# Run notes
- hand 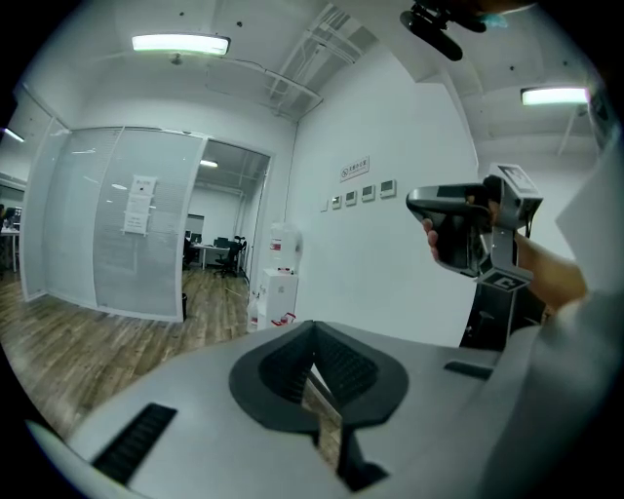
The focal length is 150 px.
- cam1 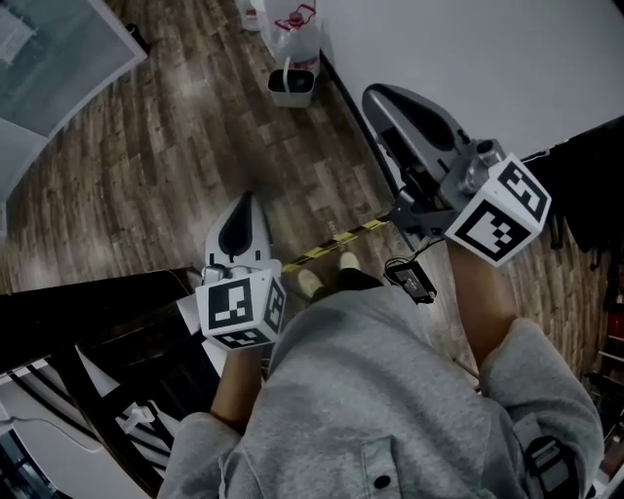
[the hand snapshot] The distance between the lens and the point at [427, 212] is 0.15 metres.
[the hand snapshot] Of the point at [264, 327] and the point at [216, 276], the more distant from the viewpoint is the point at [216, 276].
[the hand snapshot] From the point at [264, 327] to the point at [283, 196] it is 1.65 metres.
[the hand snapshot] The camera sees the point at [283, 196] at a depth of 1.97 metres.
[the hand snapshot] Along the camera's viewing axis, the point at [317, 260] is 1.17 metres out.
